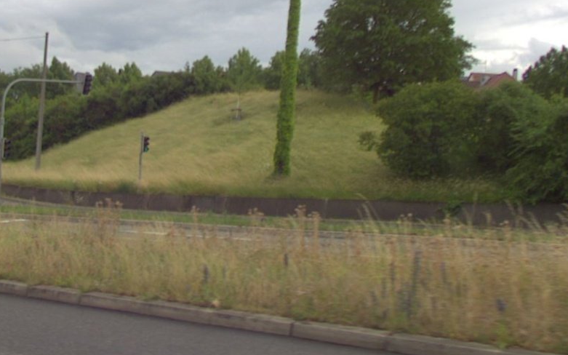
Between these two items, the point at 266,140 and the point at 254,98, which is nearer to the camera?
the point at 266,140

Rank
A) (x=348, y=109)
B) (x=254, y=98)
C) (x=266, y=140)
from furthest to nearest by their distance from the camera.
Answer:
(x=254, y=98)
(x=348, y=109)
(x=266, y=140)

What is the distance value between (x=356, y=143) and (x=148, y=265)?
30.4m

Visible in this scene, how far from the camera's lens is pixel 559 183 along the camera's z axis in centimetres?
2783

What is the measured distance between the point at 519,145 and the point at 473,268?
2408 centimetres

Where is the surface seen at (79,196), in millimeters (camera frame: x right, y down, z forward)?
(-11755, 1130, 40730)

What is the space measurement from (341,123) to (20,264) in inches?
1395

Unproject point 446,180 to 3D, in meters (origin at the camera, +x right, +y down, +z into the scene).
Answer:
(6.47, 0.12, 32.24)

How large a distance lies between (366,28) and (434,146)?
1803cm

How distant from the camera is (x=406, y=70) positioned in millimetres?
46243

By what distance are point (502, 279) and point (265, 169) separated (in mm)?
27856

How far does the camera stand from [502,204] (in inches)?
1150

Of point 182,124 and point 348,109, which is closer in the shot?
point 348,109

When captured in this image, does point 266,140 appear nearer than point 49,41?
Yes

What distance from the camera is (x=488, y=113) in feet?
102

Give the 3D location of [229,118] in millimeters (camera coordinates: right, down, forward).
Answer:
(-3893, -4006, 51384)

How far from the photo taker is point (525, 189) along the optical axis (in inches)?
1165

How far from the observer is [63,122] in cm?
6816

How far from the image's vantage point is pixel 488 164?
115 feet

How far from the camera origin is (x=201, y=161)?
1659 inches

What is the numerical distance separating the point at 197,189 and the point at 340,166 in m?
6.97

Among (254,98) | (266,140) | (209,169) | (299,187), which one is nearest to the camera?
(299,187)

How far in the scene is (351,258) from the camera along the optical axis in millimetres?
11644
